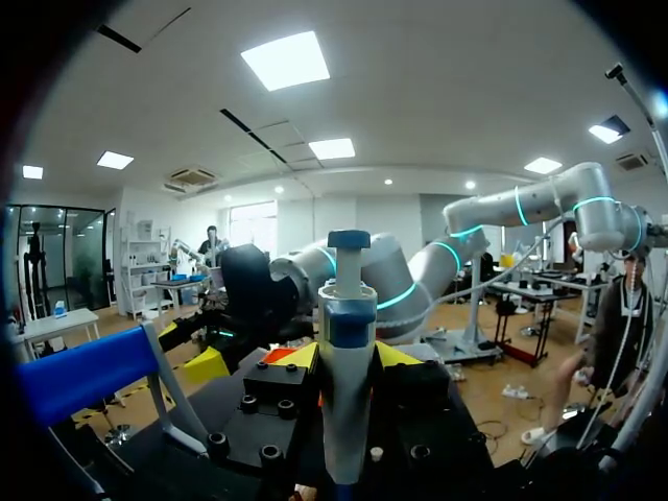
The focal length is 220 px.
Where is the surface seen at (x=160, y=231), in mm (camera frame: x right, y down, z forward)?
(-3965, -649, 3512)

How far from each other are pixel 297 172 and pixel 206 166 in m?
1.683

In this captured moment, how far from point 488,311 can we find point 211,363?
14.240ft

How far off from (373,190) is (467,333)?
12.413ft

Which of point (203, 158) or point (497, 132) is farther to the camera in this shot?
point (203, 158)

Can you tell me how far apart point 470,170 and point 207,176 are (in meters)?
4.898

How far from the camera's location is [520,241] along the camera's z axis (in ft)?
14.160

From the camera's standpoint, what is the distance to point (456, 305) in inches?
161.53

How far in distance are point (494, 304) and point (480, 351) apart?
262.7cm

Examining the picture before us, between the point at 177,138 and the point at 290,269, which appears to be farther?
the point at 177,138

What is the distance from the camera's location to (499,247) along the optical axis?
16.113 ft

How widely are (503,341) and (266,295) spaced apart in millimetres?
2771

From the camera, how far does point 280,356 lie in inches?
22.89

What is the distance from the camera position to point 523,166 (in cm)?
277.9

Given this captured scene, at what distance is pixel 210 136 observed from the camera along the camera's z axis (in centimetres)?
207.7

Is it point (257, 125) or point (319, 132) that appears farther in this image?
point (319, 132)

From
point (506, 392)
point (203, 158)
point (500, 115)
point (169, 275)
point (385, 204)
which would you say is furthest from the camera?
point (385, 204)

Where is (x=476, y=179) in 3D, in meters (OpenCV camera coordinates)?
(2.653, -1.659, 3.673)

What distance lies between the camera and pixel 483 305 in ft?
12.564

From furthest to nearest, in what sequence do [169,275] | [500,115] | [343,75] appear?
[169,275] > [500,115] > [343,75]

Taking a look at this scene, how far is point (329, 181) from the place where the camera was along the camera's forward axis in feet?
13.947

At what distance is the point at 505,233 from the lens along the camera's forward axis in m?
4.770

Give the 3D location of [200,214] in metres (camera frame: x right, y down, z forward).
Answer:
(-3.765, -1.229, 4.841)
